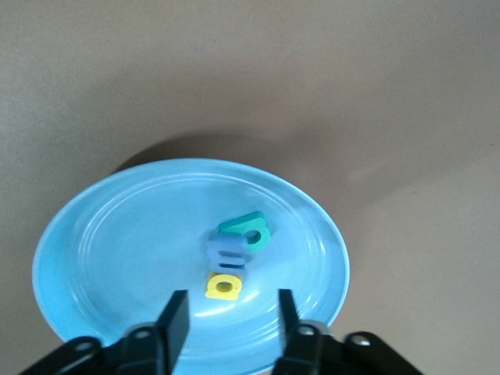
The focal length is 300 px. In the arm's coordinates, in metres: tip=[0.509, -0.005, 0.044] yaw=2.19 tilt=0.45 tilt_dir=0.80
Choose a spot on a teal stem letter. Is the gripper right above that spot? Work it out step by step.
Teal stem letter: at (248, 231)
Going straight down, the gripper lands at: (230, 253)
Gap right in the picture ≈ 0.012 m
Gap up in the picture ≈ 0.013 m
Picture right, in the arm's axes = (cos(yaw), sin(yaw)) = (cos(2.19), sin(2.19)) = (-0.580, 0.814)
Picture up, in the arm's axes = (-sin(yaw), cos(yaw)) = (-0.814, -0.580)
Move = gap right × picture right + gap up × picture up = 0.012 × (-0.580, 0.814) + 0.013 × (-0.814, -0.580) = (-0.018, 0.002) m
New position = tip + move = (0.509, -0.005) + (-0.018, 0.002) = (0.491, -0.003) m
Length of the move = √((-0.018)² + 0.002²) = 0.018 m
Lined up (within 0.02 m)? 0.018 < 0.02, so yes
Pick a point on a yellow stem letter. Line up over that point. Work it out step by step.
Yellow stem letter: at (223, 284)
Going straight down, the gripper lands at: (230, 253)
Gap right in the picture ≈ -0.008 m
Gap up in the picture ≈ -0.031 m
Picture right, in the arm's axes = (cos(yaw), sin(yaw)) = (cos(2.19), sin(2.19)) = (-0.580, 0.814)
Picture up, in the arm's axes = (-sin(yaw), cos(yaw)) = (-0.814, -0.580)
Move = gap right × picture right + gap up × picture up = -0.008 × (-0.580, 0.814) + (-0.031) × (-0.814, -0.580) = (0.030, 0.011) m
New position = tip + move = (0.509, -0.005) + (0.030, 0.011) = (0.539, 0.006) m
Length of the move = √(0.030² + 0.011²) = 0.032 m
Lined up already (within 0.02 m)? 0.032 ≥ 0.02, so no
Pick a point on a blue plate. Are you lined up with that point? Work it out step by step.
Blue plate: at (117, 242)
Going straight down, the gripper lands at: (230, 253)
Gap right in the picture ≈ -0.072 m
Gap up in the picture ≈ 0.013 m
Picture right, in the arm's axes = (cos(yaw), sin(yaw)) = (cos(2.19), sin(2.19)) = (-0.580, 0.814)
Picture up, in the arm's axes = (-sin(yaw), cos(yaw)) = (-0.814, -0.580)
Move = gap right × picture right + gap up × picture up = -0.072 × (-0.580, 0.814) + 0.013 × (-0.814, -0.580) = (0.031, -0.066) m
New position = tip + move = (0.509, -0.005) + (0.031, -0.066) = (0.540, -0.071) m
Length of the move = √(0.031² + (-0.066)²) = 0.073 m
Lined up (within 0.02 m)? 0.073 ≥ 0.02, so no
